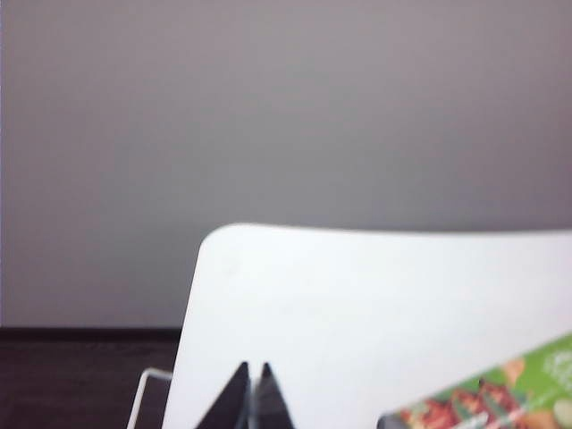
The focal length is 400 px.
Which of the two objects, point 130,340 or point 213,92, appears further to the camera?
point 130,340

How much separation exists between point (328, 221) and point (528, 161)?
436 millimetres

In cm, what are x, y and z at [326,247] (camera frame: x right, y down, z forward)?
(3.9, 3.8, 48.3)

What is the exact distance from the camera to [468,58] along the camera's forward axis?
723 mm

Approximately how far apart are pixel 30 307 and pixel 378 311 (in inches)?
40.93

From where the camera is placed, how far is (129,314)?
1.098 meters

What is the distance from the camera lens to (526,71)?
2.422 feet

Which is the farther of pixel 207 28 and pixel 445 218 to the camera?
pixel 445 218

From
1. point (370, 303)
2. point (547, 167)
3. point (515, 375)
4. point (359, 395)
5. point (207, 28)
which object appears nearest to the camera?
point (515, 375)

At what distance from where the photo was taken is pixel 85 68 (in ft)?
2.351

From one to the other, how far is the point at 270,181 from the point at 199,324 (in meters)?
0.509

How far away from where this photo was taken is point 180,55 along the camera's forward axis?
708 millimetres

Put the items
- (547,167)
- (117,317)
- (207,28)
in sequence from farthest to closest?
(117,317) → (547,167) → (207,28)

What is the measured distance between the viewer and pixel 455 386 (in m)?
0.272

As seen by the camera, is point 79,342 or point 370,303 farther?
point 79,342

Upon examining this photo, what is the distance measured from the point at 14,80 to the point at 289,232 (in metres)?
0.600

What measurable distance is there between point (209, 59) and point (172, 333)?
0.766 metres

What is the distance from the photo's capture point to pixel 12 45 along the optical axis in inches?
27.21

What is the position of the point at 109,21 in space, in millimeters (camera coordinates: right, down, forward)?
(-305, -321, 675)

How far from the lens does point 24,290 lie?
3.401 feet

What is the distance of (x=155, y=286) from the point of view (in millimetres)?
1035

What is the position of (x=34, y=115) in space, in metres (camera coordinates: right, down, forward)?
(-0.486, -0.187, 0.764)

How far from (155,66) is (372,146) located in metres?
0.433
